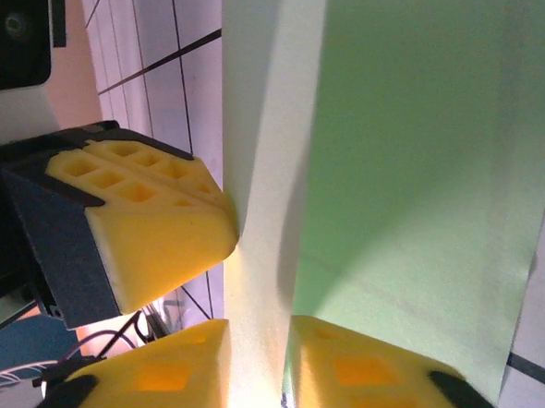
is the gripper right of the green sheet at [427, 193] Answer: no
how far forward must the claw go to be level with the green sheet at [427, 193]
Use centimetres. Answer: 2.1
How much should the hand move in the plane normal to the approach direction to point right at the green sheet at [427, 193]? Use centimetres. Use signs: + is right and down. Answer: 4.5, -3.1
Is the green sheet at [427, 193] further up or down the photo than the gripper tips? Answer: up
